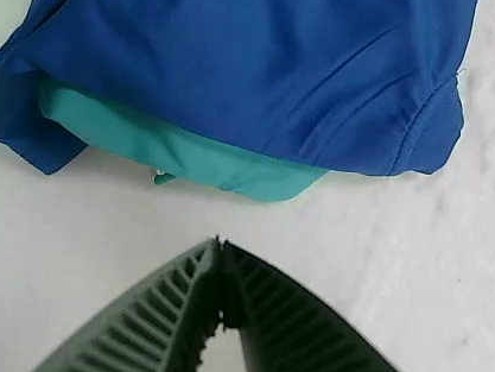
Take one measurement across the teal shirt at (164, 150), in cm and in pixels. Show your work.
Actual span ≈ 13.8 cm
Edge pixels: (39, 109), (297, 194)
Apparent span = √((297 − 39)² + (194 − 109)²) = 272 px
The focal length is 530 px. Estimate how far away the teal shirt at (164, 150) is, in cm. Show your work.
Depth = focal length × actual span / apparent span = 530 × 13.8 / 272 = 26.9 cm
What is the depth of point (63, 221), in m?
0.326
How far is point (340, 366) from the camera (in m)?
0.089
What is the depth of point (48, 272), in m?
0.323
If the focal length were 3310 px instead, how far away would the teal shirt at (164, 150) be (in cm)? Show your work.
Depth = focal length × actual span / apparent span = 3310 × 13.8 / 272 = 167.9 cm
